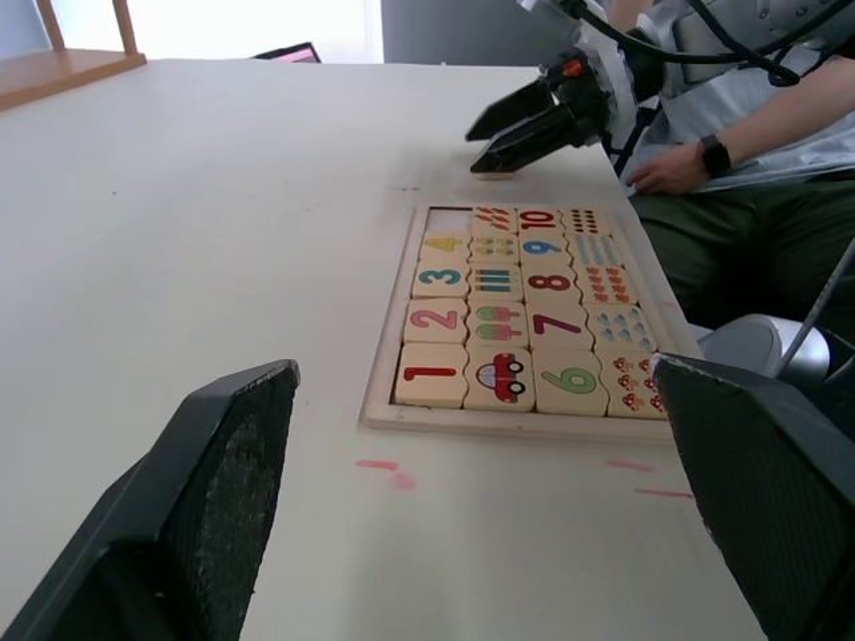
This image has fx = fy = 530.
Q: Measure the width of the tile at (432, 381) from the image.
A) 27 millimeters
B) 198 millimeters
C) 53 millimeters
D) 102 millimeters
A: A)
